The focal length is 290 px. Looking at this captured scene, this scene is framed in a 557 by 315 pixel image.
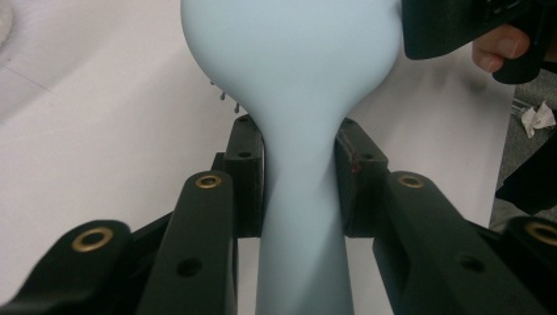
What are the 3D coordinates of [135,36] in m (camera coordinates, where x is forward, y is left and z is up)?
(0.212, 0.107, 0.091)

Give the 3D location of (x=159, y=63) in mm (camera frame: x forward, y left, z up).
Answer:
(201, 85, 67)

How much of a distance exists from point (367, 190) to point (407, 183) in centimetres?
1.2

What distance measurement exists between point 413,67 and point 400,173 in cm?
17.3

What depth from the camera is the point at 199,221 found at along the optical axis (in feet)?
0.21

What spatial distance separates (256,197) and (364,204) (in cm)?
3.1

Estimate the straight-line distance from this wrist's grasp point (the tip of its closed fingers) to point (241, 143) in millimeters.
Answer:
24

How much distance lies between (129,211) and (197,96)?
0.08m

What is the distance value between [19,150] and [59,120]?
0.03 metres

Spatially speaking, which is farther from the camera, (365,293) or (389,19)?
(365,293)

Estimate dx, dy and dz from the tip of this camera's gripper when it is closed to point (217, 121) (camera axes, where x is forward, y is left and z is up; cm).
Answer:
(7.6, 4.4, 1.9)

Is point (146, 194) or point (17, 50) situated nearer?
point (146, 194)

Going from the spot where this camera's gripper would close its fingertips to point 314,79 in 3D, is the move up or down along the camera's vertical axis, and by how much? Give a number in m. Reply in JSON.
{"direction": "up", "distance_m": 0.017}

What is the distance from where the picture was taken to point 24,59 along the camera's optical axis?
193 millimetres

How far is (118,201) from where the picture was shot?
0.15m

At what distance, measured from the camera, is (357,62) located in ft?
0.27

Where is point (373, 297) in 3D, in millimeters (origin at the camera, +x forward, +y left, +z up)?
(143, -48, -71)

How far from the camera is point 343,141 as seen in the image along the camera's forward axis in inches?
3.59

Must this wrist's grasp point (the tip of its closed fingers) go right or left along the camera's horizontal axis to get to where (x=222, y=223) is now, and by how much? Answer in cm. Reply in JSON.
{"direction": "left", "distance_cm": 1.7}

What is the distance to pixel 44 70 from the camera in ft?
0.62

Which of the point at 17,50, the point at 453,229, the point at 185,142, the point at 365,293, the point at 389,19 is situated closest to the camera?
the point at 453,229

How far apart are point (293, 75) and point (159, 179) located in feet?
0.38

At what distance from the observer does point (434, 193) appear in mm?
74

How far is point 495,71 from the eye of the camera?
19.0 centimetres

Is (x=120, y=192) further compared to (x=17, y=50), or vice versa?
(x=17, y=50)

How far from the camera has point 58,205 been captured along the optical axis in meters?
0.15

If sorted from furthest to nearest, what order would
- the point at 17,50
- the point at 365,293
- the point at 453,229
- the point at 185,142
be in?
the point at 17,50 → the point at 185,142 → the point at 365,293 → the point at 453,229
